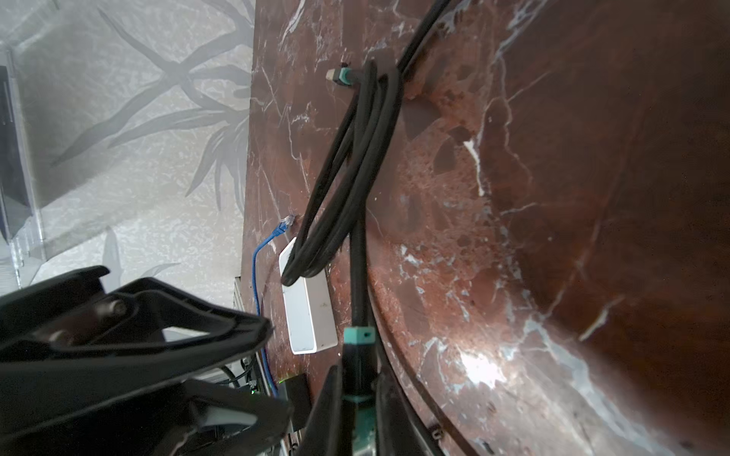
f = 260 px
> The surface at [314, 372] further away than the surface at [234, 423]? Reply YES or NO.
YES
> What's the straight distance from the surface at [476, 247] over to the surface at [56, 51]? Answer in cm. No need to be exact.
65 cm
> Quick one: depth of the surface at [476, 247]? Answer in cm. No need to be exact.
12 cm
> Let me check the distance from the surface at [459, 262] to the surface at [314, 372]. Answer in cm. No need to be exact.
23 cm
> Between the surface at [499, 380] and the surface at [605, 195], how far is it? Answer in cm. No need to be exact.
8 cm
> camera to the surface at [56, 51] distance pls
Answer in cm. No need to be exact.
40 cm
